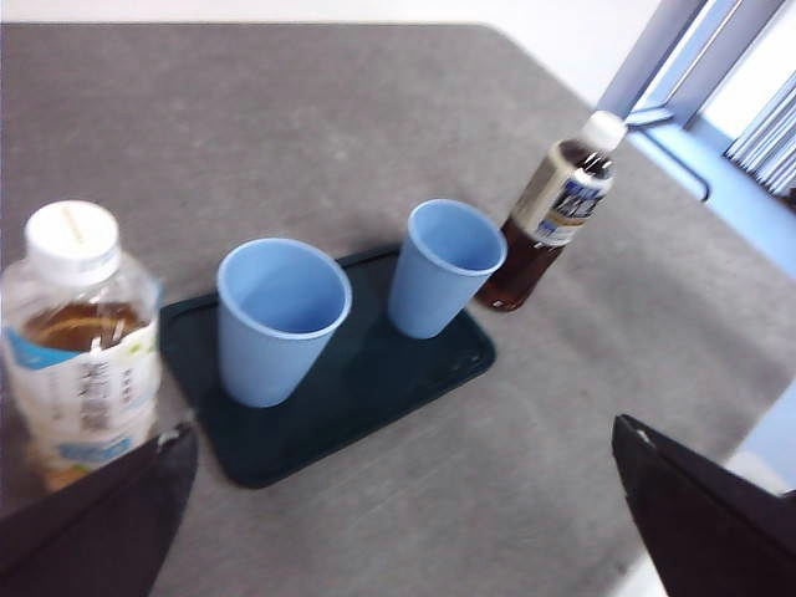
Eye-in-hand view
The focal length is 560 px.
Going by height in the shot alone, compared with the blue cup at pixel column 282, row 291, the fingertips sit lower.
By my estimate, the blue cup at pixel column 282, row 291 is 40.8 cm from the camera.
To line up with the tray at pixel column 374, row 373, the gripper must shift left.
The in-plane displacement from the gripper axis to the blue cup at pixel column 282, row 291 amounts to 9.1 cm to the left and 6.6 cm down.
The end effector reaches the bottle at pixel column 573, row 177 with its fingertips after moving 13.3 cm to the right, 0.4 cm up and 35.6 cm forward.
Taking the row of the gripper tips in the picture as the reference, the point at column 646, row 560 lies below it.
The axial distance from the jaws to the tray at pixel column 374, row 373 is 31.6 cm.
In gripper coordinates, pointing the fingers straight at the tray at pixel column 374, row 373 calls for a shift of 2.8 cm to the left and 15.3 cm down.
